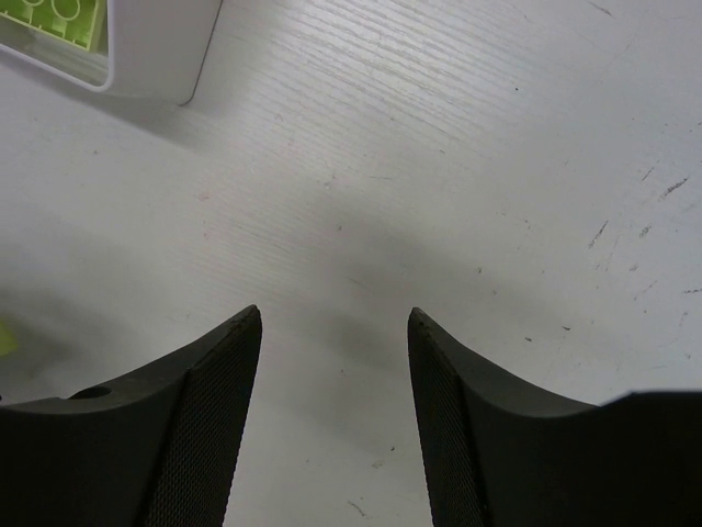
* **pixel of the lime brick:** (55, 20)
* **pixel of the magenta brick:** Not in the image
